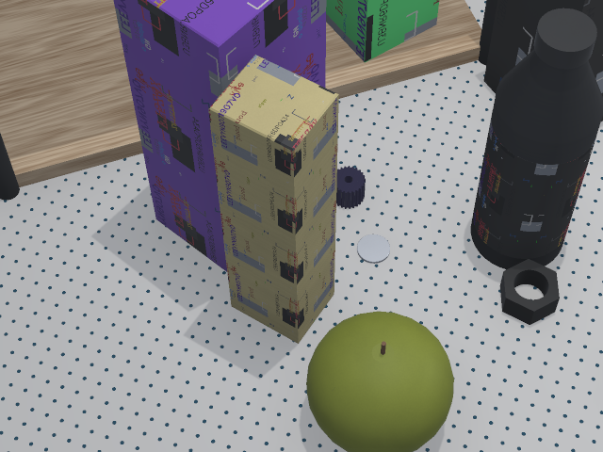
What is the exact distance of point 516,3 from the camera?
0.759 m

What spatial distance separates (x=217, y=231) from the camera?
726 millimetres

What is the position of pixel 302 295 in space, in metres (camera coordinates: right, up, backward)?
(0.001, -0.039, -0.693)

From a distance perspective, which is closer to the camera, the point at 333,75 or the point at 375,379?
the point at 375,379

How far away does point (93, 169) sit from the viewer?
2.643 ft

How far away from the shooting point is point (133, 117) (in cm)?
81.2

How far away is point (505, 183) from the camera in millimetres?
693

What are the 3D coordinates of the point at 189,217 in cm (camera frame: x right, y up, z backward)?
(-6.8, 0.5, -74.1)

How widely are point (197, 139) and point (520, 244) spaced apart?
210 millimetres

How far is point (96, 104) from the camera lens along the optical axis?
81.9cm

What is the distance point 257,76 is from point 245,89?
0.010 m

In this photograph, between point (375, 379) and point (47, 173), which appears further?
point (47, 173)

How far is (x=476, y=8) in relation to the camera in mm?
883

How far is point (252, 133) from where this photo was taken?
0.581 metres

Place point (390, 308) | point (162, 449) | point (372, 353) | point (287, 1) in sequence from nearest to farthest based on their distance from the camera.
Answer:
point (287, 1)
point (372, 353)
point (162, 449)
point (390, 308)

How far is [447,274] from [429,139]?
4.17 inches

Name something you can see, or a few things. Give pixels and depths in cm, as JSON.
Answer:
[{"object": "gear", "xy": [350, 187], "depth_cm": 77.3}, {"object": "nut", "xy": [535, 279], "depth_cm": 74.5}]

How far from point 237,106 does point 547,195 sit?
203mm
